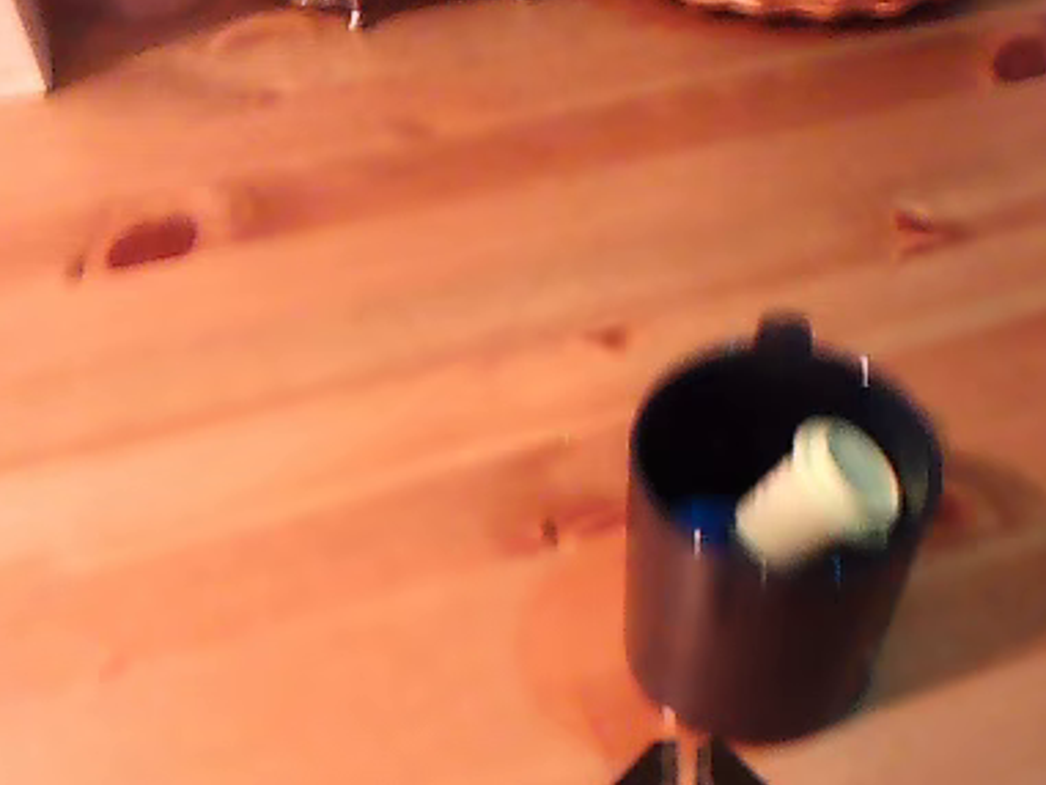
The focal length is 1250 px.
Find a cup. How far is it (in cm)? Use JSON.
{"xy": [750, 646], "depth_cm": 32.8}
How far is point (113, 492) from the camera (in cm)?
42.8
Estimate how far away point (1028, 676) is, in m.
0.394
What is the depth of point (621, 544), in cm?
42.0
